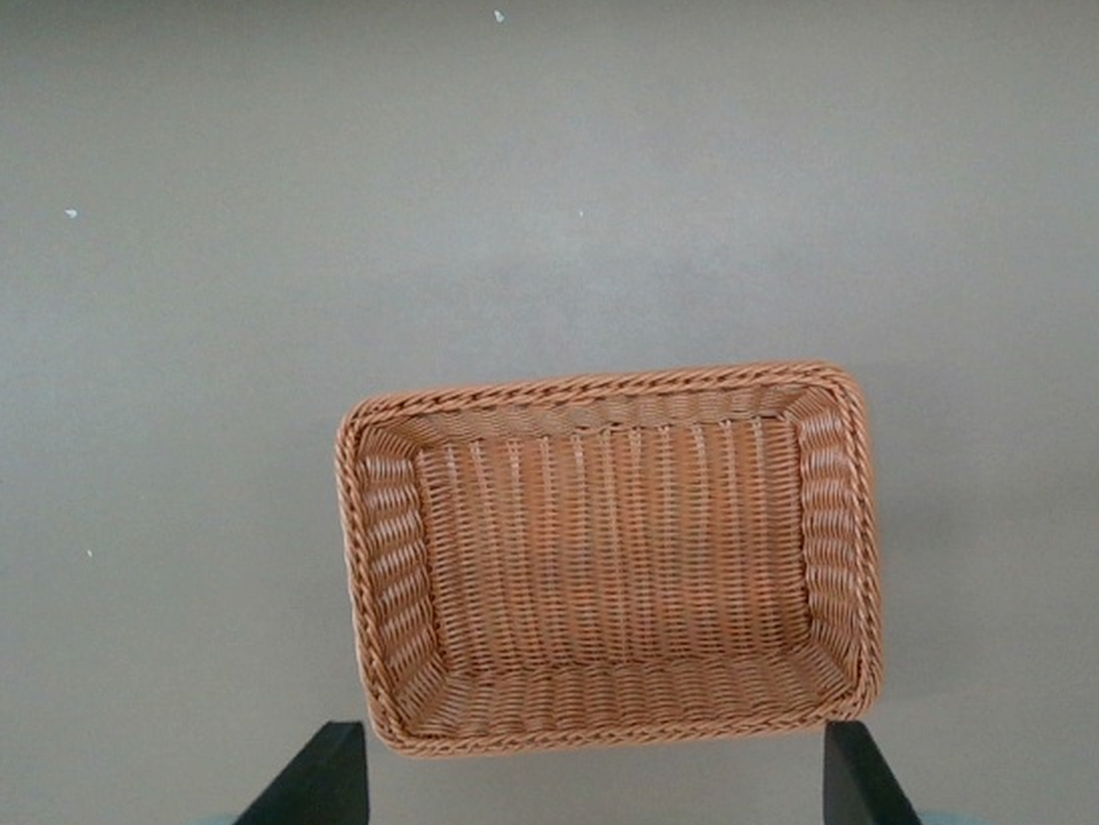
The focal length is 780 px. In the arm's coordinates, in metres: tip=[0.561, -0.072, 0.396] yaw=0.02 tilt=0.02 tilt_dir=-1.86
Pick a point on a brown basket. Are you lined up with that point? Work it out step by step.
Brown basket: pixel (629, 557)
Going straight down, the gripper lands at: (636, 472)
Gap right in the picture ≈ -0.006 m
Gap up in the picture ≈ -0.062 m
Picture right, in the arm's axes = (cos(yaw), sin(yaw)) = (cos(0.02), sin(0.02)) = (1.000, 0.020)
Picture up, in the arm's axes = (-sin(yaw), cos(yaw)) = (-0.020, 1.000)
Move = gap right × picture right + gap up × picture up = -0.006 × (1.000, 0.020) + (-0.062) × (-0.020, 1.000) = (-0.005, -0.062) m
Goal = tip + move = (0.561, -0.072) + (-0.005, -0.062) = (0.556, -0.134) m
Length of the move = √((-0.005)² + (-0.062)²) = 0.062 m
Lined up (within 0.02 m)? 0.062 ≥ 0.02, so no
